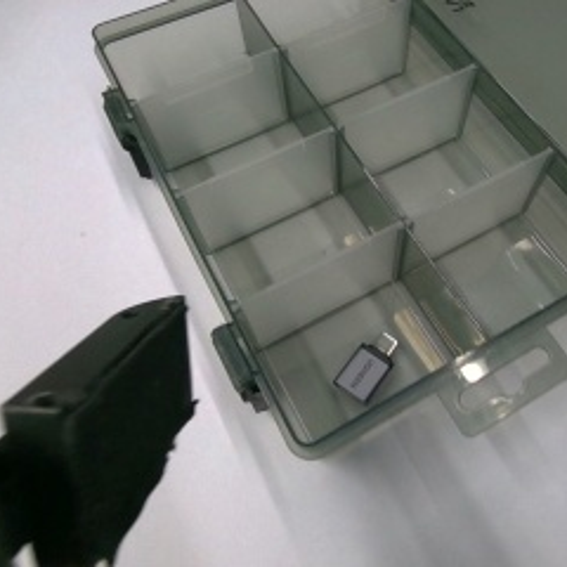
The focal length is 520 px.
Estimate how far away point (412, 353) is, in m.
0.194
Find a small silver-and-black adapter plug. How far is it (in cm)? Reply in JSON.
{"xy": [367, 369], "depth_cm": 18.5}
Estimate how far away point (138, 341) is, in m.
0.073
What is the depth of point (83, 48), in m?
0.271
